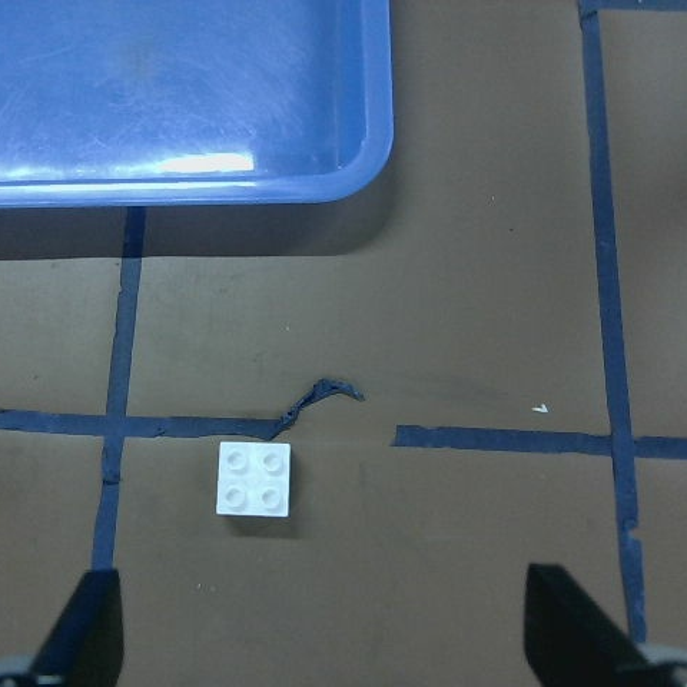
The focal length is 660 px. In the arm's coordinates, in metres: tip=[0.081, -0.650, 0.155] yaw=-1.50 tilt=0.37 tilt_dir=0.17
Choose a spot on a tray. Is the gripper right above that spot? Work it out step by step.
Tray: pixel (125, 100)
Spot straight below the gripper: (312, 559)
Offset right in the image ≈ -0.095 m
Offset up in the image ≈ 0.240 m
Image right, in the arm's axes = (cos(yaw), sin(yaw)) = (cos(-1.50), sin(-1.50)) = (0.071, -0.997)
Image up, in the arm's axes = (-sin(yaw), cos(yaw)) = (0.997, 0.071)
Move = offset right × image right + offset up × image up = -0.095 × (0.071, -0.997) + 0.240 × (0.997, 0.071) = (0.233, 0.112) m
Goal = tip + move = (0.081, -0.650) + (0.233, 0.112) = (0.314, -0.538) m
Length of the move = √(0.233² + 0.112²) = 0.259 m
Lined up (within 0.02 m)? 0.259 ≥ 0.02, so no
